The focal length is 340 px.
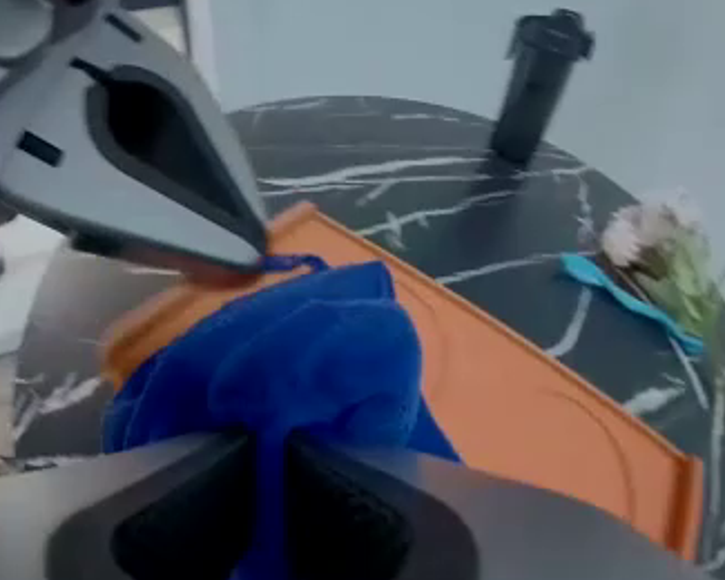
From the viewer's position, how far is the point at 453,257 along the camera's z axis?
1.010ft

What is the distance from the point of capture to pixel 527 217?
1.247ft

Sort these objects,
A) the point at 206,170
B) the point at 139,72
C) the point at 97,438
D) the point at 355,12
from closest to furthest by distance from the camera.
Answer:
the point at 139,72 → the point at 206,170 → the point at 97,438 → the point at 355,12

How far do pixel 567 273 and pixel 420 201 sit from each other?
164 millimetres

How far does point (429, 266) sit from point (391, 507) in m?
0.241

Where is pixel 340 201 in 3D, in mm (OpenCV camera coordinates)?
(-21, -88, 333)

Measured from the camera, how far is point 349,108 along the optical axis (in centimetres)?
50.9

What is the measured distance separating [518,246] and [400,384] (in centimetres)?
27.3

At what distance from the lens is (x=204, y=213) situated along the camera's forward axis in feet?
0.357

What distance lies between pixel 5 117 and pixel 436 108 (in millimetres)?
638

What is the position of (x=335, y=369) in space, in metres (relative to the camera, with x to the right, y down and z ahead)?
(-0.008, 0.027, 0.112)

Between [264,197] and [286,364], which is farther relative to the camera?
[264,197]

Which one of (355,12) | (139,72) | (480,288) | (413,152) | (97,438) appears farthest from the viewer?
(355,12)

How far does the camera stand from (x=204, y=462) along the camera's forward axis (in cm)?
7.5

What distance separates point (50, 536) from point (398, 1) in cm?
102.1

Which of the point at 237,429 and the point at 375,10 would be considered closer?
the point at 237,429

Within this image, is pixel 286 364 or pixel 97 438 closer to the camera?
pixel 286 364

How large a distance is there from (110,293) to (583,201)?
56.6cm

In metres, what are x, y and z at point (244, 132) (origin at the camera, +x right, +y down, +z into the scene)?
(-0.154, -0.216, 0.410)

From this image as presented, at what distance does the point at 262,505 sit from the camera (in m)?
0.100

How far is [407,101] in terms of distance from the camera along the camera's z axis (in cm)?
57.1

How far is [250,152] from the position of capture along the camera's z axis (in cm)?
37.5

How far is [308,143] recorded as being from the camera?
16.05 inches
